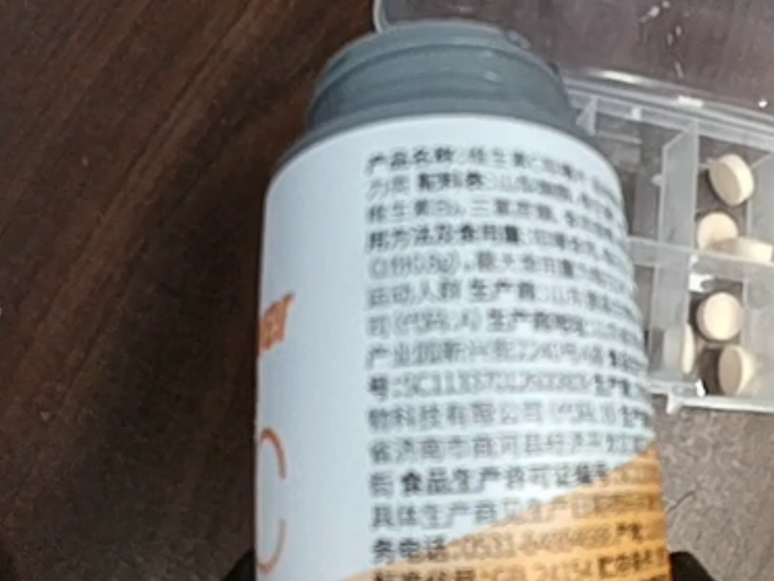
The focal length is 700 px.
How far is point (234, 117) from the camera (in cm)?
16.2
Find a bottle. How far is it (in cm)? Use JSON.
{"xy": [458, 546], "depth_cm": 6.1}
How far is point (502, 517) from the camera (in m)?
0.063
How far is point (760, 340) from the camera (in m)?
0.156
